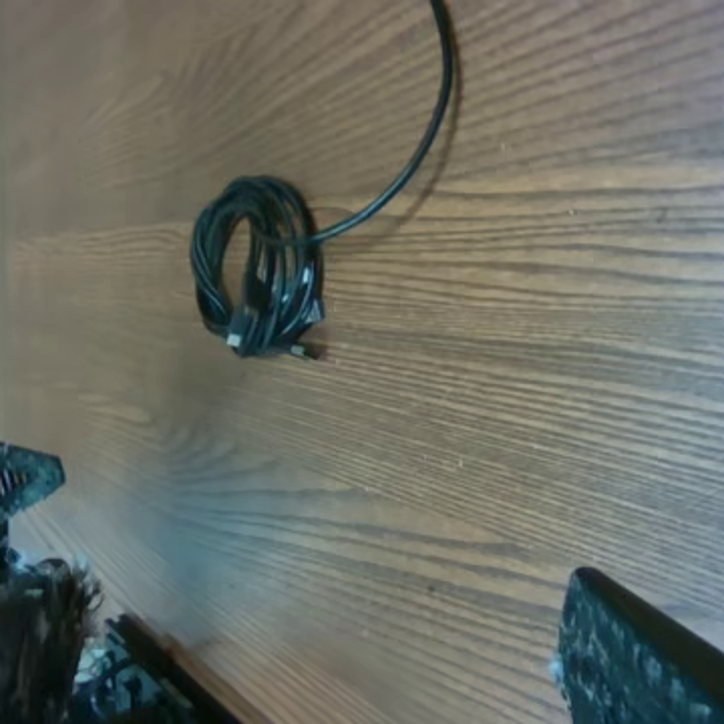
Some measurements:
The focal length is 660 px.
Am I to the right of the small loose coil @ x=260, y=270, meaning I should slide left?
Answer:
yep
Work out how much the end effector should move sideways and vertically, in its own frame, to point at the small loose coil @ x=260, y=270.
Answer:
left 4.4 cm, down 4.3 cm
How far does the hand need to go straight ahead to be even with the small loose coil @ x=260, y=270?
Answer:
~30.8 cm
